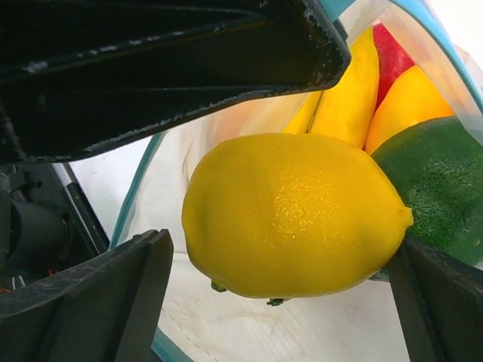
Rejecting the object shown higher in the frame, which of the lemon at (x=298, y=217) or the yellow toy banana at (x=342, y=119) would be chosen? The lemon
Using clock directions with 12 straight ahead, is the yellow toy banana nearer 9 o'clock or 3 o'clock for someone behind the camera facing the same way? 3 o'clock
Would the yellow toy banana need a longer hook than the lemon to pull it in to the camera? Yes
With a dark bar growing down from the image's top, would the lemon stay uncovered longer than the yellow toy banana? Yes
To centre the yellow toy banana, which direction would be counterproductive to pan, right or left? Left
